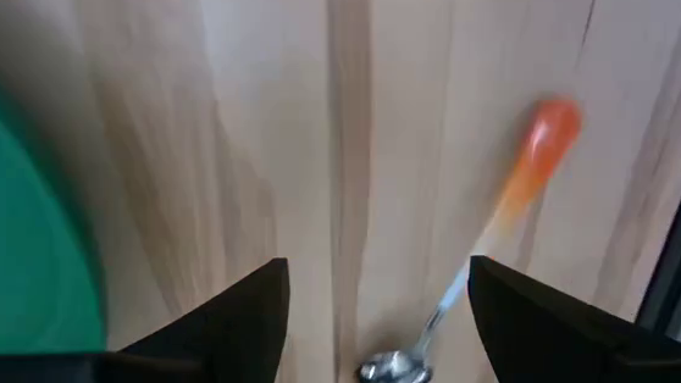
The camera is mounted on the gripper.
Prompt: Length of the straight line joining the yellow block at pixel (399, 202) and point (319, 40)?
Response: I can't spot any yellow block.

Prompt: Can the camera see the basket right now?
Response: No

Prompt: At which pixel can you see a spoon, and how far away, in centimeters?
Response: (536, 153), 16 cm

